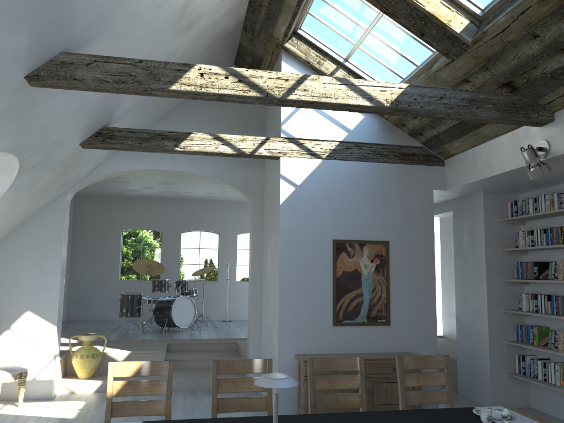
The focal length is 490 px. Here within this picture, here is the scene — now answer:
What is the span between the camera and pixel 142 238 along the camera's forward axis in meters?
11.9

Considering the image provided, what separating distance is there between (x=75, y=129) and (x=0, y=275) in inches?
103

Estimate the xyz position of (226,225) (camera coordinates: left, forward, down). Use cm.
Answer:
(139, 1224, 35)

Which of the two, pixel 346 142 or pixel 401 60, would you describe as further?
pixel 346 142

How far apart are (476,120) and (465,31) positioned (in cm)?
80

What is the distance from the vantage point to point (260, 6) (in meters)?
5.62

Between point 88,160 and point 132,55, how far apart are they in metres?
2.11

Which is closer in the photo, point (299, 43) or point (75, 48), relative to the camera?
point (75, 48)

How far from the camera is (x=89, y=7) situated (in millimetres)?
3537

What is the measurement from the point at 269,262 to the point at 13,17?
13.9 ft

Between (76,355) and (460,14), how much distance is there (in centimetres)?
629

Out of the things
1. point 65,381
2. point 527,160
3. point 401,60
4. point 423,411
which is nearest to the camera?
point 423,411

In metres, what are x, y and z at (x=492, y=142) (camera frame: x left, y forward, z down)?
(-2.35, 5.47, -0.77)

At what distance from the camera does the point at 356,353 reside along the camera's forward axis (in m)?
5.86

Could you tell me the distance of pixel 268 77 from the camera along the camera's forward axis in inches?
159

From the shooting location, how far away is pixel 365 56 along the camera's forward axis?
19.4 ft

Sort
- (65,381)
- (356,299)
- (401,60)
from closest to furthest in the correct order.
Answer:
1. (401,60)
2. (356,299)
3. (65,381)

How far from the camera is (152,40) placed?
4722mm

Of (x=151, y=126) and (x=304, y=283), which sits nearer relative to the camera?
(x=304, y=283)

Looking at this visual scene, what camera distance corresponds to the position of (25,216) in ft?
20.9

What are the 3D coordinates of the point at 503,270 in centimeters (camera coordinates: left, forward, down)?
(-292, 643, 78)

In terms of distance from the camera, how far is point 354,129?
6.26m

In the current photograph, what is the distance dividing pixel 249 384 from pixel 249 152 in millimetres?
3048
